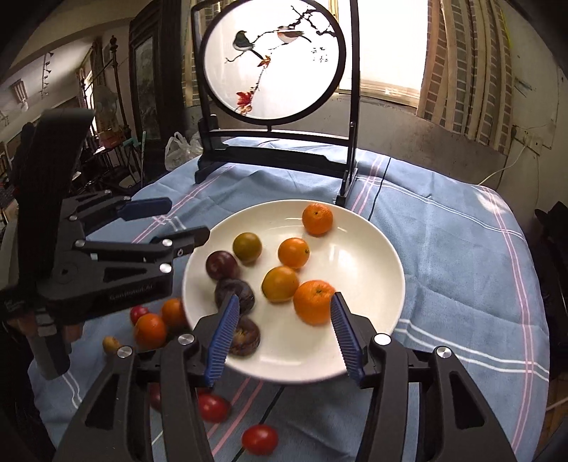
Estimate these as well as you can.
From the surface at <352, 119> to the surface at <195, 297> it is three hundred fifty-four millimetres.
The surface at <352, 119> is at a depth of three hundred sixteen millimetres.
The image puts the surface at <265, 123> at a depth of three hundred ninety-two millimetres.
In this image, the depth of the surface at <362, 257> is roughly two hundred seventy-two millimetres.
